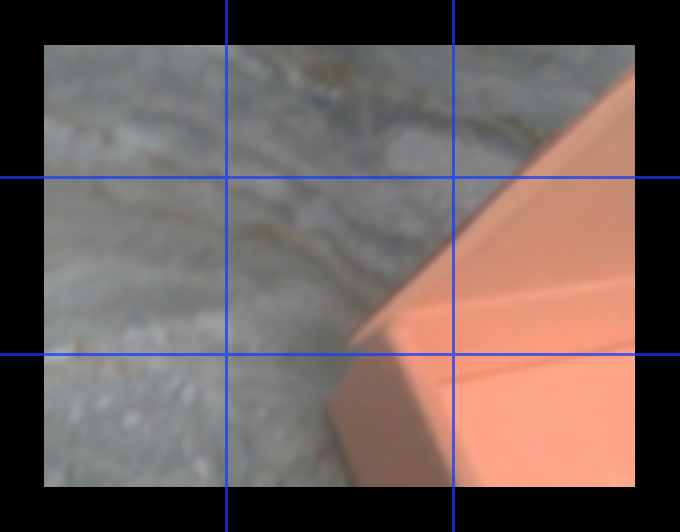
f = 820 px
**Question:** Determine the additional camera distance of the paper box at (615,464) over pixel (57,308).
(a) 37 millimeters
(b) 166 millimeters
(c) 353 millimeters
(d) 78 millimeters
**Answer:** a

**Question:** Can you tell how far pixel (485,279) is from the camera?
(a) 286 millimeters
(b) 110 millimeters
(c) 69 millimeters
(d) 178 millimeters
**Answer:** d

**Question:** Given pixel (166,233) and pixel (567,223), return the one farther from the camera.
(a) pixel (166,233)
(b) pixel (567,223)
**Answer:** a

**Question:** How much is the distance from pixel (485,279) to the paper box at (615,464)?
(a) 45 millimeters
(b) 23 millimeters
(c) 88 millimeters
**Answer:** c

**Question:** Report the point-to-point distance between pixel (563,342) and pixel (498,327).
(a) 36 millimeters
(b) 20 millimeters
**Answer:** a

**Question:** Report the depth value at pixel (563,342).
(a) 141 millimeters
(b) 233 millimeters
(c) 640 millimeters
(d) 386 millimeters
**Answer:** b

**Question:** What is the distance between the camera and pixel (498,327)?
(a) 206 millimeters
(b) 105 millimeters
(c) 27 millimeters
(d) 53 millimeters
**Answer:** a

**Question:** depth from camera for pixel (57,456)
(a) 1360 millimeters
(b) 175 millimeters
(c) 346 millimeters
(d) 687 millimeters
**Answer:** b

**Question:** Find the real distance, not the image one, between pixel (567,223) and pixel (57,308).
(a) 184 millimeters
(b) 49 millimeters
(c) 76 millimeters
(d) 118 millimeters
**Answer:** d

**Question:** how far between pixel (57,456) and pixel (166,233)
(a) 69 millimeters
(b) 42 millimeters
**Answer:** a

